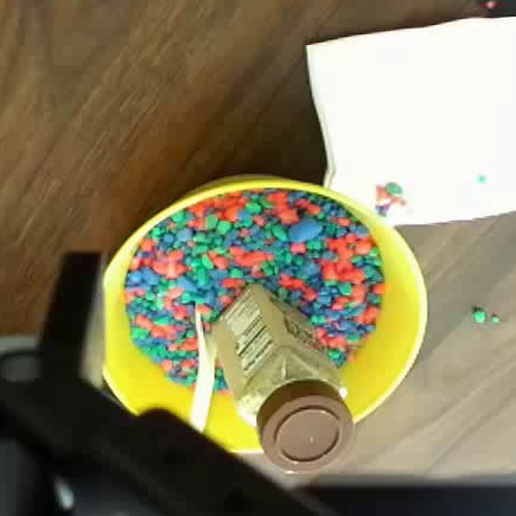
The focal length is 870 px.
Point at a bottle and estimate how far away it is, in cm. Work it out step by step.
Location: (280, 370)
Edge pixels: (236, 404), (325, 354)
Size in pixels = √((325 − 236)² + (404 − 354)²) = 102 px
True size ≈ 4.9 cm
Depth = focal length × true size / size in pixels = 870 × 4.9 / 102 = 41.8 cm
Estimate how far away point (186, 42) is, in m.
0.449
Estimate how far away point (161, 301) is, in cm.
47.8
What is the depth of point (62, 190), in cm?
48.8
